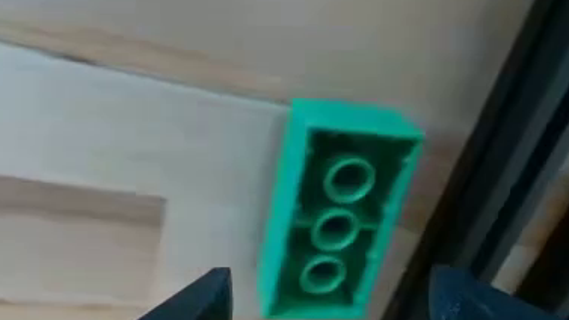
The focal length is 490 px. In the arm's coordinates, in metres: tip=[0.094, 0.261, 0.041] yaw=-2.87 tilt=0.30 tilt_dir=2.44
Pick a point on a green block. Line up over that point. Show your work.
Green block: pixel (334, 212)
Going straight down, the gripper lands at: (312, 211)
Gap right in the image ≈ 0.006 m
Gap up in the image ≈ -0.001 m
Image right, in the arm's axes = (cos(yaw), sin(yaw)) = (cos(-2.87), sin(-2.87)) = (-0.963, -0.268)
Image up, in the arm's axes = (-sin(yaw), cos(yaw)) = (0.268, -0.963)
Move = gap right × image right + gap up × image up = 0.006 × (-0.963, -0.268) + (-0.001) × (0.268, -0.963) = (-0.006, -0.001) m
Goal = tip + move = (0.094, 0.261) + (-0.006, -0.001) = (0.088, 0.260) m
Length of the move = √((-0.006)² + (-0.001)²) = 0.006 m
Lined up before moving (within 0.02 m)? 0.006 < 0.02, so yes
